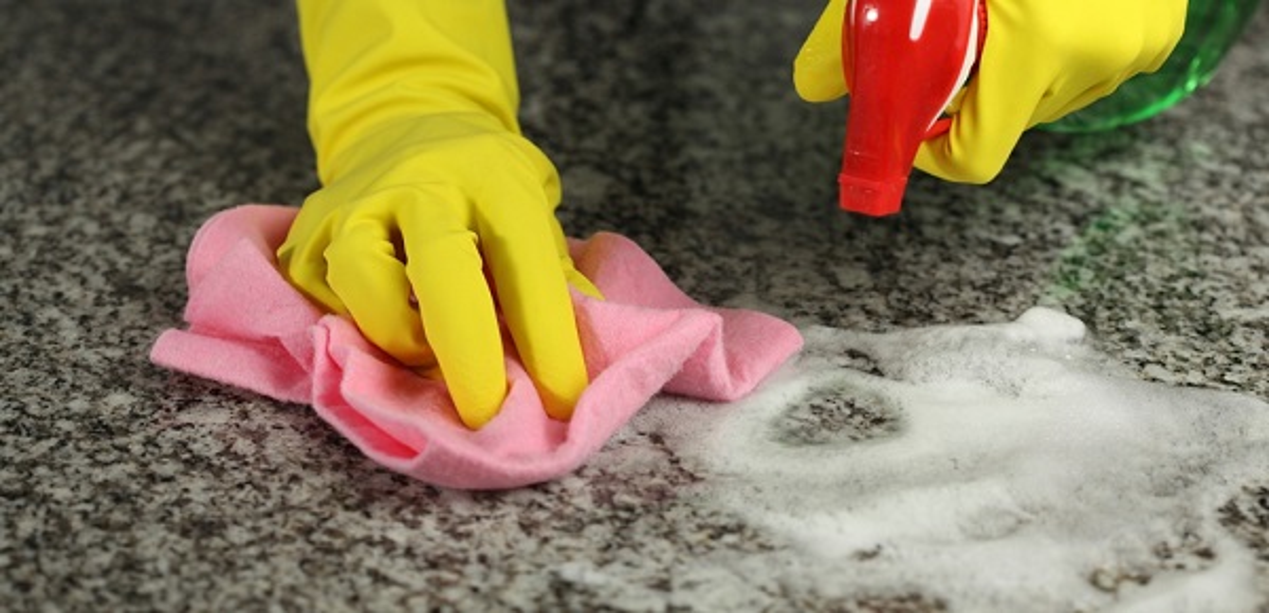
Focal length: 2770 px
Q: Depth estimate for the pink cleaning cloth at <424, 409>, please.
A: approximately 111.1 cm
